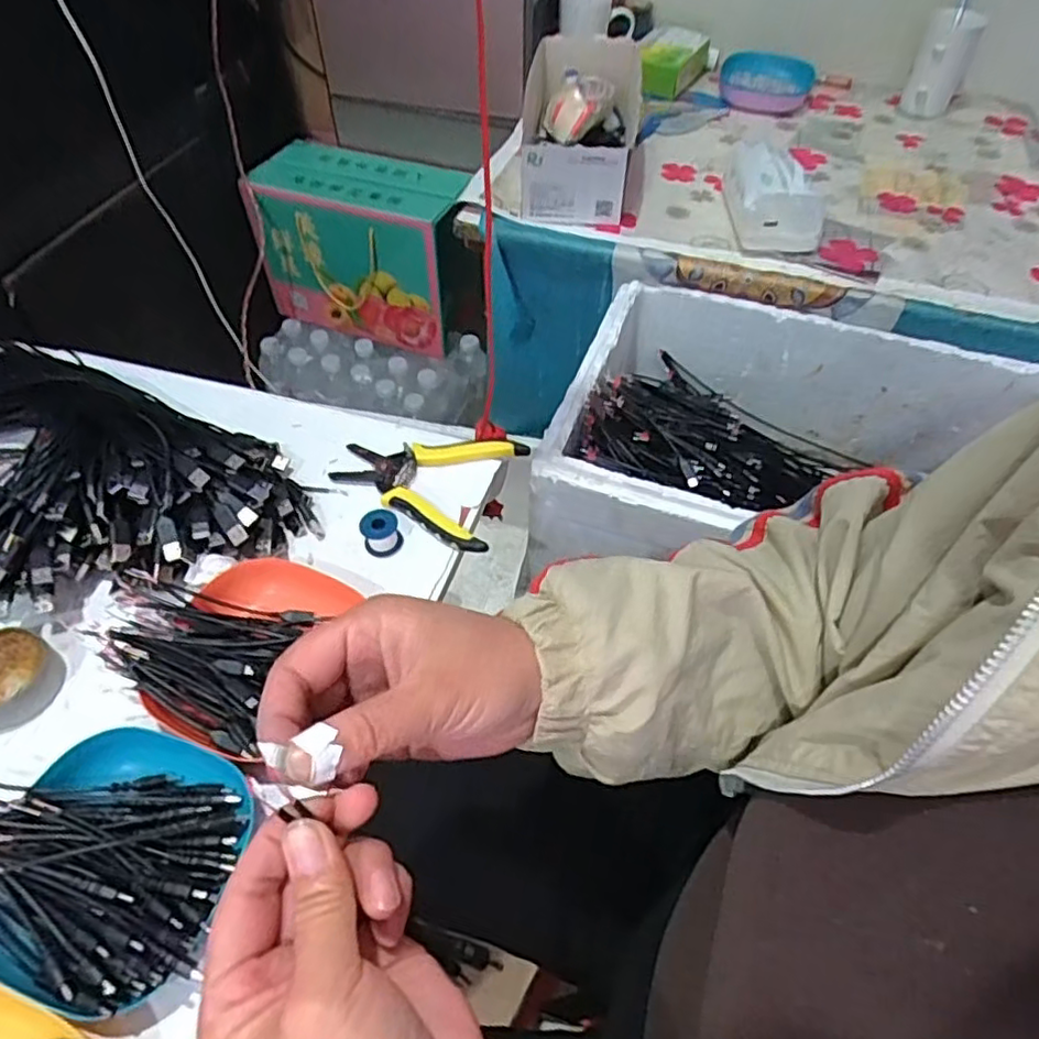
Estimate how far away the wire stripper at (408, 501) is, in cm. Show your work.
Edge pixels: (346, 448), (530, 448)
Actual size ≈ 15.9 cm
Size in the image = 530 - 346 = 184 px
Focal length ≈ 700 px
Distance from the camera = focal length * actual size / size in the image = 700 * 15.9 / 184 = 60.5 cm
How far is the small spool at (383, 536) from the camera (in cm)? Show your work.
Edge pixels: (374, 509), (387, 557)
Actual size ≈ 3.9 cm
Size in the image = sqrt((387 - 374)^2 + (557 - 509)^2) = 50 px
Distance from the camera = focal length * actual size / size in the image = 700 * 3.9 / 50 = 54.6 cm
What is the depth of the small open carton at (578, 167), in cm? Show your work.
Edge pixels: (588, 37), (572, 225)
Actual size ≈ 23.4 cm
Size in the image = sqrt((588 - 572)^2 + (225 - 37)^2) = 189 px
Distance from the camera = focal length * actual size / size in the image = 700 * 23.4 / 189 = 86.7 cm
